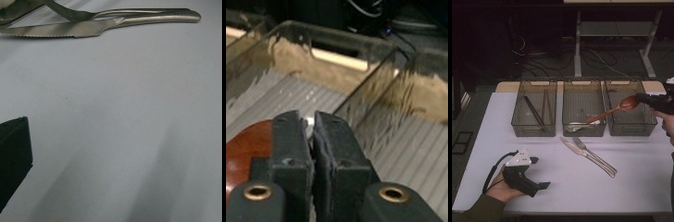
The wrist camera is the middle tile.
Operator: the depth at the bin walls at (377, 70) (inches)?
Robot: 13.3 in
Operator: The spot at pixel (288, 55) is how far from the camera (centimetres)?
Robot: 45.1 cm
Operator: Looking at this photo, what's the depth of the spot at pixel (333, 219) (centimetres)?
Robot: 7.7 cm
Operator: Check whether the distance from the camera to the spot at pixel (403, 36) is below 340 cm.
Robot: yes
